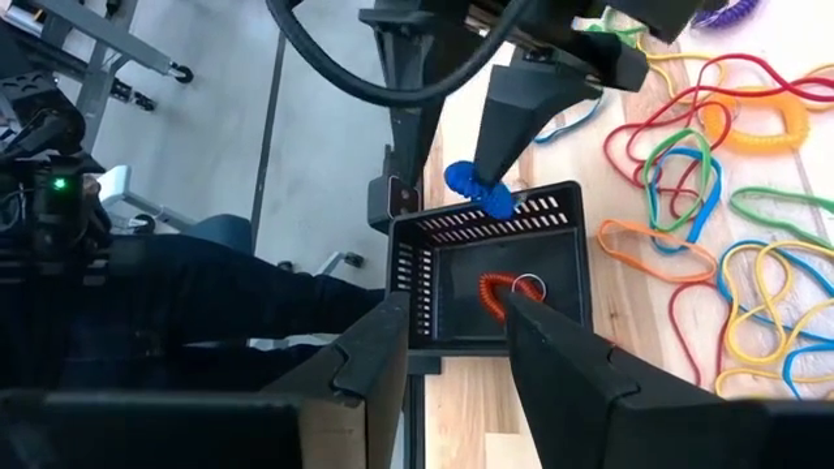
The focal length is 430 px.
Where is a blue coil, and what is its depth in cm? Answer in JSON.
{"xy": [476, 192], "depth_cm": 23.1}
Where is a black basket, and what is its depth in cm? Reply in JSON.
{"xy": [493, 282], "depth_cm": 34.3}
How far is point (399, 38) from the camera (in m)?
0.188
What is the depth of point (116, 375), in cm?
62.2
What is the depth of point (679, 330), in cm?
26.7
